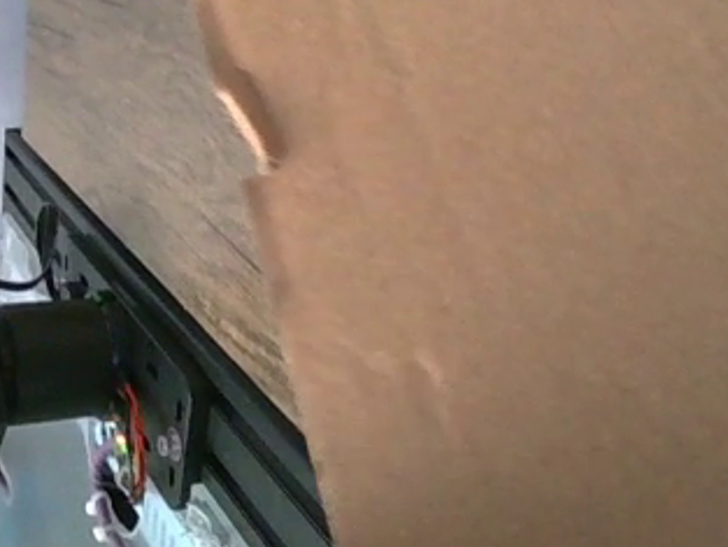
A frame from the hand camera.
the point at (512, 105) depth ... 0.088 m.
the point at (512, 105) distance from the point at (403, 368) ... 0.027 m.
viewer distance to the point at (377, 501) ... 0.082 m.
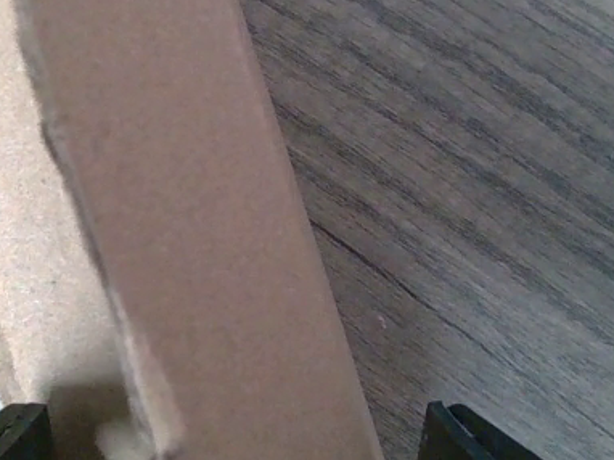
the point at (584, 55) depth ... 0.174 m.
the point at (68, 2) distance from the point at (536, 267) ... 0.141 m.
viewer distance to the point at (68, 2) ... 0.082 m.
